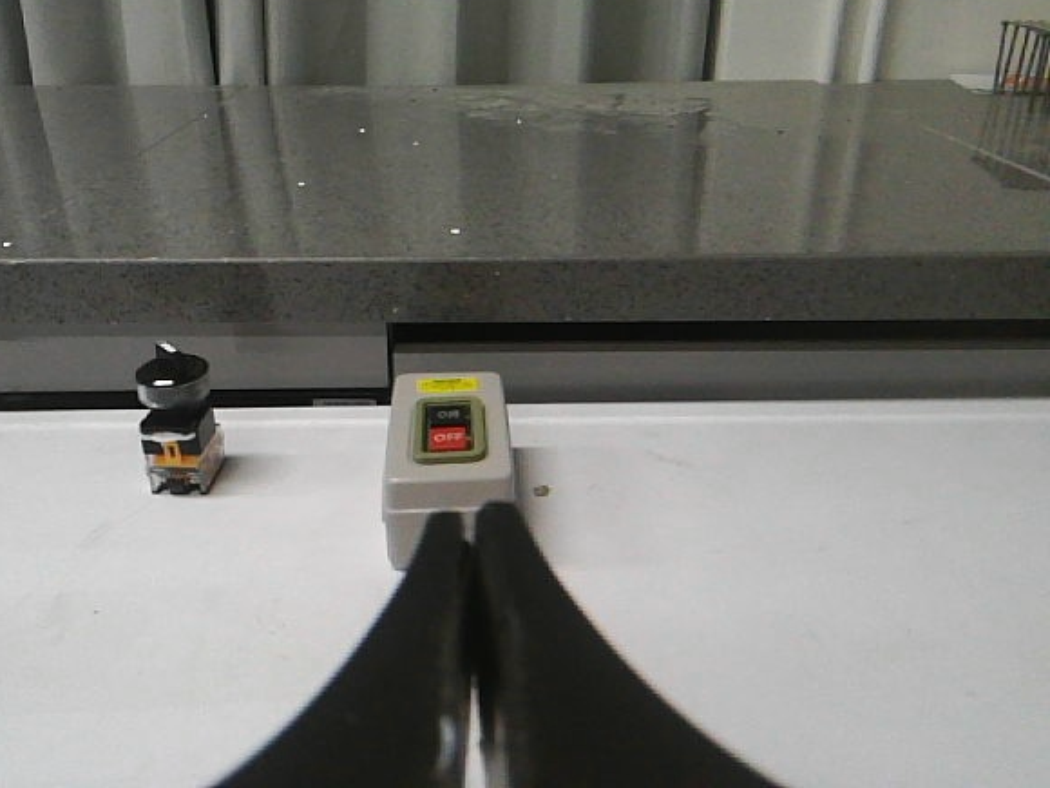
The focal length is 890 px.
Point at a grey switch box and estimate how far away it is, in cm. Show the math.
Location: (448, 442)
Edge pixels: (385, 471), (513, 467)
Size in pixels = √((513 − 385)² + (471 − 467)²) = 128 px
Real size ≈ 5.7 cm
Distance from the camera = focal length × real size / size in pixels = 890 × 5.7 / 128 = 39.6 cm
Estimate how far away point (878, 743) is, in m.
0.322
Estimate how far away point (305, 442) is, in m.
0.511
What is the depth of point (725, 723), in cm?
33.0
